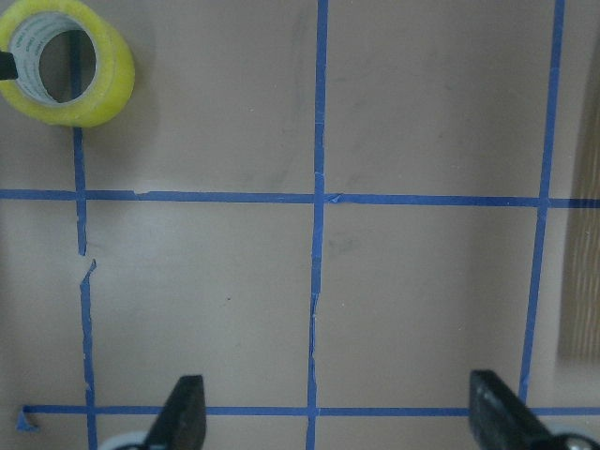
Is it a move to the right to line the TCP up with the tape @ column 32, row 22? Answer yes or no. No.
how far away is the tape @ column 32, row 22 from the camera in this shot
Report lengths in centimeters. Tell me briefly. Somewhere near 38.8 cm.
